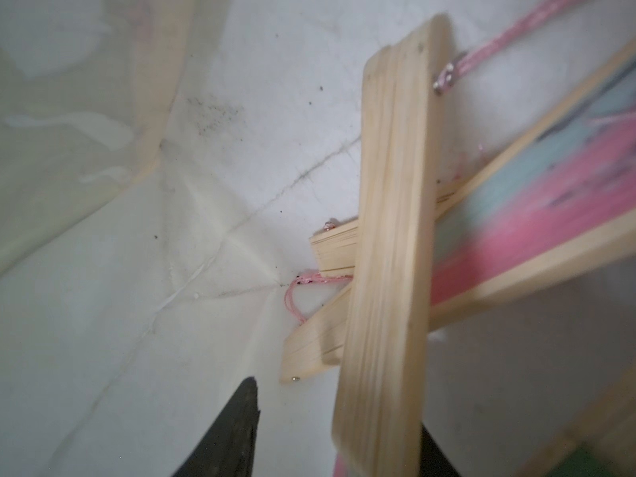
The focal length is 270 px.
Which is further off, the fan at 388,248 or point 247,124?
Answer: Point 247,124 is the more distant one.
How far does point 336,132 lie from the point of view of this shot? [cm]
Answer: It's about 10.4 cm away.
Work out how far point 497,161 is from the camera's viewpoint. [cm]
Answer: About 7.1 cm.
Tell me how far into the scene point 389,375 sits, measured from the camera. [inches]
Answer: Depth: 2.7 in.
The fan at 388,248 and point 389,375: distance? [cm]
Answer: Looks like 3.2 cm.
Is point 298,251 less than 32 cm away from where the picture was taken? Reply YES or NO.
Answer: YES
